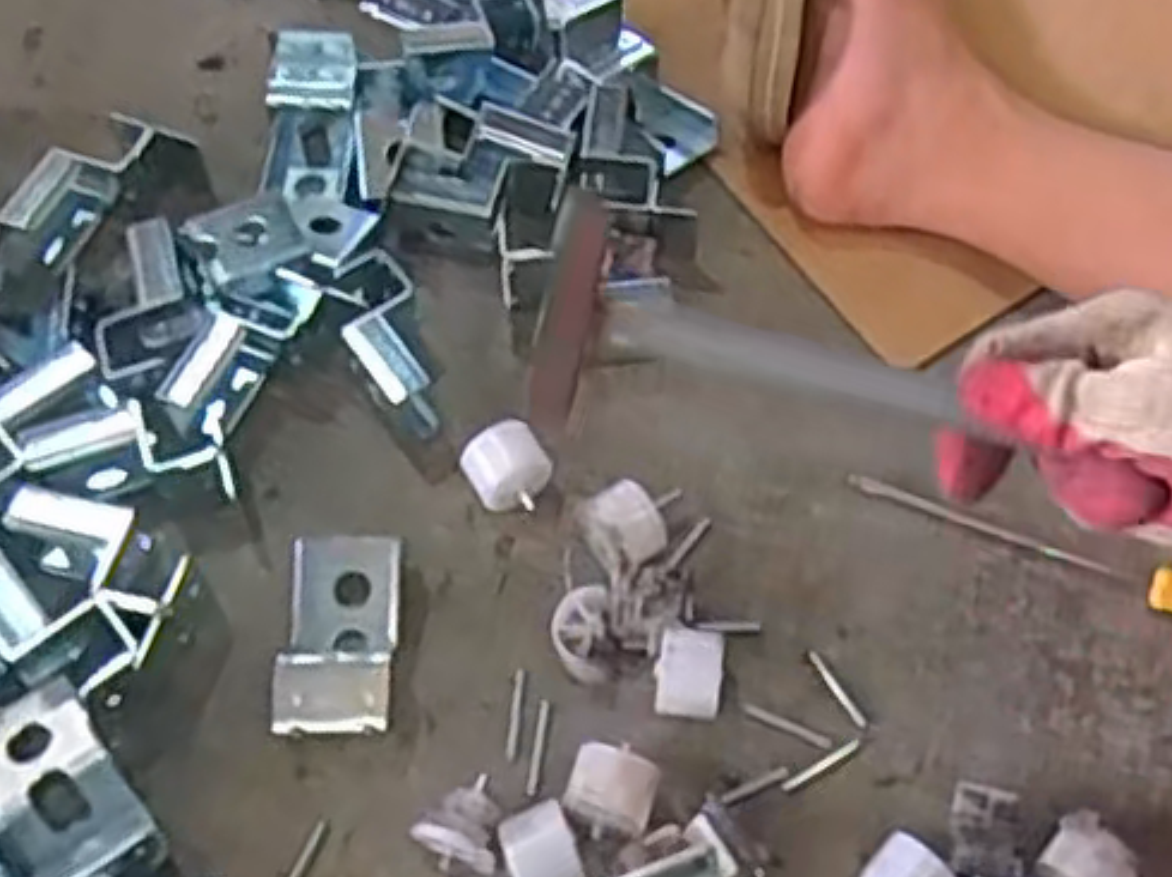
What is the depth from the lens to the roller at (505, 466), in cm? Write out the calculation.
Opposite edges: (483, 429), (532, 509)
Actual size across the line of sight ≈ 4.3 cm
Apparent size = √((532 - 483)² + (509 - 429)²) = 94 px
Focal length ≈ 1390 px
Distance = focal length · actual size / apparent size = 1390 · 4.3 / 94 = 63.6 cm
